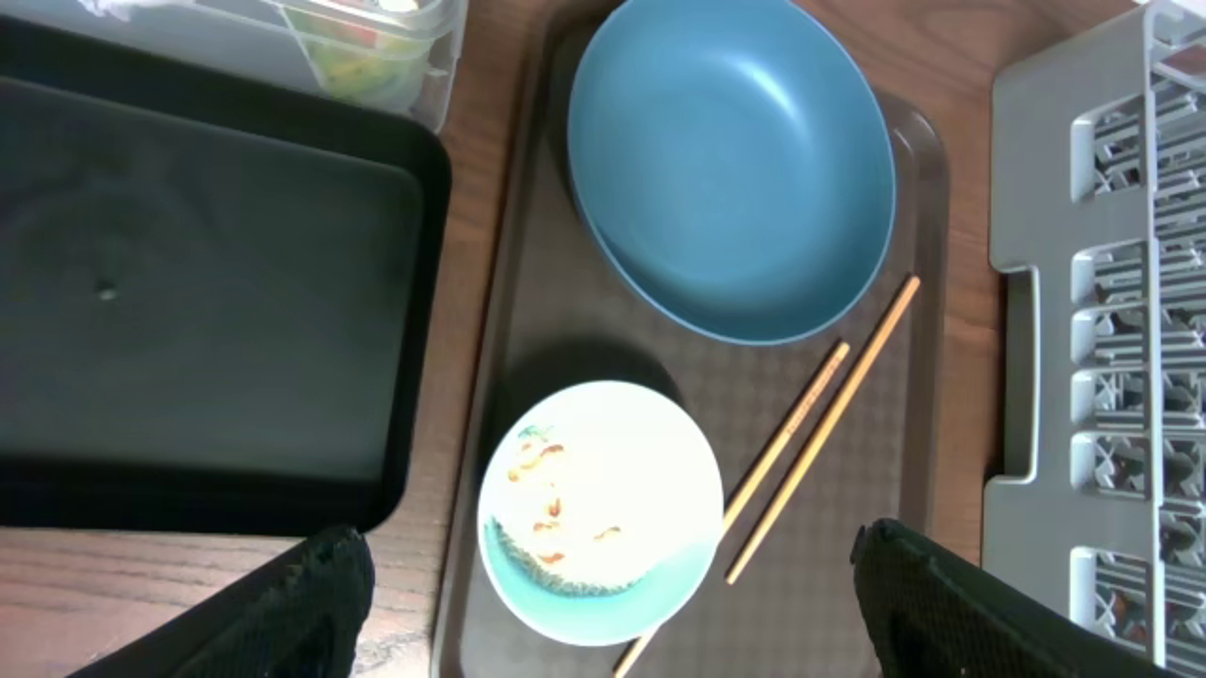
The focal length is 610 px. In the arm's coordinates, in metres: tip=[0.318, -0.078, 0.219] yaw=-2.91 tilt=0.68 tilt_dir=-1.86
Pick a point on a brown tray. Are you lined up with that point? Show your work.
Brown tray: at (575, 330)
Where the gripper would land, going straight down: (437, 457)
Error right in the image: about 0.069 m
Error up in the image: about 0.068 m
Image right, in the arm's axes = (cos(yaw), sin(yaw)) = (cos(-2.91), sin(-2.91)) = (-0.973, -0.230)
Image up, in the arm's axes = (-sin(yaw), cos(yaw)) = (0.230, -0.973)
Move = error right * image right + error up * image up = 0.069 * (-0.973, -0.230) + 0.068 * (0.230, -0.973) = (-0.051, -0.082) m
New position = tip + move = (0.318, -0.078) + (-0.051, -0.082) = (0.267, -0.160) m
Distance to move = sqrt((-0.051)^2 + (-0.082)^2) = 0.097 m
Lined up (within 0.02 m)? 0.097 >= 0.02, so no
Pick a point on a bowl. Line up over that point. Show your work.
Bowl: at (592, 415)
Where the gripper would land, going straight down: (437, 457)
Error right in the image: about 0.073 m
Error up in the image: about 0.022 m
Image right, in the arm's axes = (cos(yaw), sin(yaw)) = (cos(-2.91), sin(-2.91)) = (-0.973, -0.230)
Image up, in the arm's axes = (-sin(yaw), cos(yaw)) = (0.230, -0.973)
Move = error right * image right + error up * image up = 0.073 * (-0.973, -0.230) + 0.022 * (0.230, -0.973) = (-0.066, -0.038) m
New position = tip + move = (0.318, -0.078) + (-0.066, -0.038) = (0.252, -0.116) m
Distance to move = sqrt((-0.066)^2 + (-0.038)^2) = 0.076 m
Lined up already (within 0.02 m)? 0.076 >= 0.02, so no
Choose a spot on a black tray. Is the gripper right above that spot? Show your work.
Black tray: at (223, 204)
Where the gripper would land, going straight down: (437, 457)
Error right in the image: about -0.102 m
Error up in the image: about 0.117 m
Image right, in the arm's axes = (cos(yaw), sin(yaw)) = (cos(-2.91), sin(-2.91)) = (-0.973, -0.230)
Image up, in the arm's axes = (-sin(yaw), cos(yaw)) = (0.230, -0.973)
Move = error right * image right + error up * image up = -0.102 * (-0.973, -0.230) + 0.117 * (0.230, -0.973) = (0.126, -0.090) m
New position = tip + move = (0.318, -0.078) + (0.126, -0.090) = (0.444, -0.168) m
Distance to move = sqrt(0.126^2 + (-0.090)^2) = 0.155 m
Lined up (within 0.02 m)? 0.155 >= 0.02, so no
